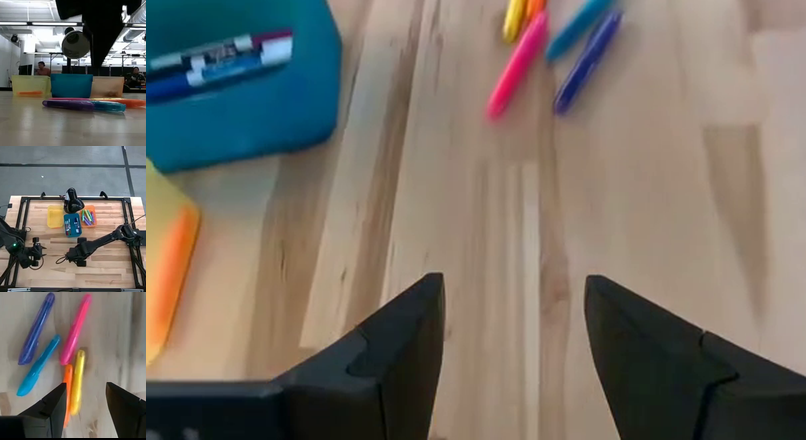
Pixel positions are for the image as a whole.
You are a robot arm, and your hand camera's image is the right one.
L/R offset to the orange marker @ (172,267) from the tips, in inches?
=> Left: 7.8 inches
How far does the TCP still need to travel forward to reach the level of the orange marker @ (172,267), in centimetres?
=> 13.8 centimetres
